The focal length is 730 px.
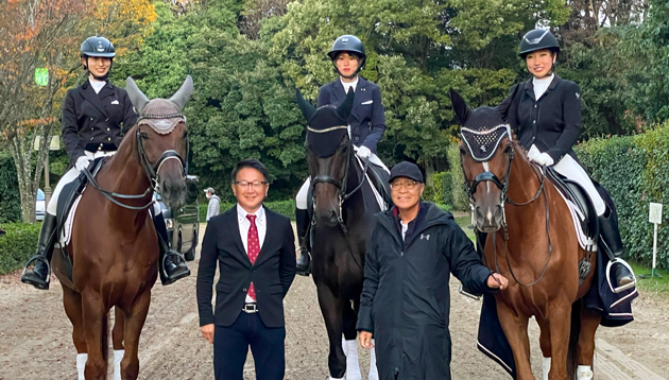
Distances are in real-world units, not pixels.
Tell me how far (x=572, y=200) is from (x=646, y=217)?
936 centimetres

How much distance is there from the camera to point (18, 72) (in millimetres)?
16344

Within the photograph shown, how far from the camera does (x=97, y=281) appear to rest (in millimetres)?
6324

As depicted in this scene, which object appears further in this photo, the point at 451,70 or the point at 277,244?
the point at 451,70

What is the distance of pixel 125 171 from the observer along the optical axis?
6.33 meters

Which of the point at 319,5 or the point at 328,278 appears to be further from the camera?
the point at 319,5

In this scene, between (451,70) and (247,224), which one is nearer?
(247,224)

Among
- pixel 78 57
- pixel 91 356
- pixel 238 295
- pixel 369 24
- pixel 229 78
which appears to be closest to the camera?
pixel 238 295

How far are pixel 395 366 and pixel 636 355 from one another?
4.93 m

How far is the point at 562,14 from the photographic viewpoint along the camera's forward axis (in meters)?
34.6

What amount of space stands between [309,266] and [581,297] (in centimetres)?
251

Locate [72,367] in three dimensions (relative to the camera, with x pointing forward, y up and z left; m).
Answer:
(8.30, -2.01, 2.96)

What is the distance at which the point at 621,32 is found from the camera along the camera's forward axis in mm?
25734

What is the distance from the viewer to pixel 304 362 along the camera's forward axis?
8.48 m

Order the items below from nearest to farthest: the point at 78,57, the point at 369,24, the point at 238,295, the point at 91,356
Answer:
1. the point at 238,295
2. the point at 91,356
3. the point at 78,57
4. the point at 369,24

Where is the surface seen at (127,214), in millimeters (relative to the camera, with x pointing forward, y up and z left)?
(6359, -216, 1791)

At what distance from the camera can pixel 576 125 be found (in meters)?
6.37

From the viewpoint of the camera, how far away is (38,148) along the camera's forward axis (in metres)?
22.3

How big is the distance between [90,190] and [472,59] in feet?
111

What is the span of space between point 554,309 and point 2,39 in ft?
44.2

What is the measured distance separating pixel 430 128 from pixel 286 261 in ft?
106

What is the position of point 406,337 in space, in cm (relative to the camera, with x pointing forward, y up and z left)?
(489, -98, -48)

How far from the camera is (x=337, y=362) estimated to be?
21.6 feet
